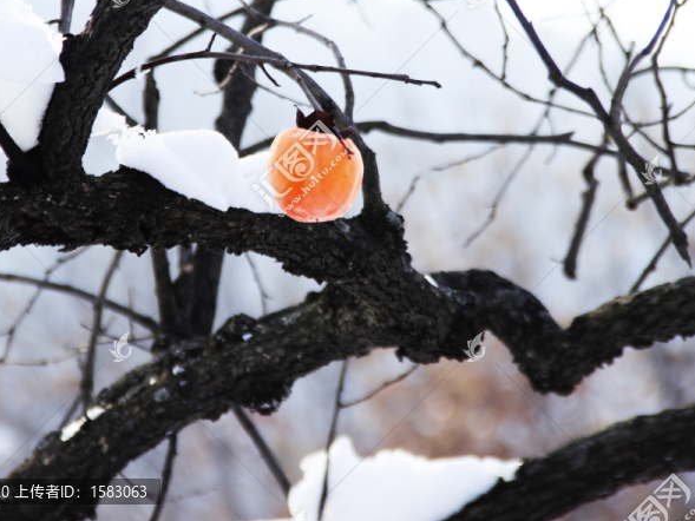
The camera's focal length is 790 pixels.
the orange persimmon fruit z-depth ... 531 millimetres.
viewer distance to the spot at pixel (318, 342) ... 694 millimetres.
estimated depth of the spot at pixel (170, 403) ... 728 millimetres.
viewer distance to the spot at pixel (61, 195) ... 515 millimetres.
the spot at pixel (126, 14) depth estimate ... 504 millimetres.
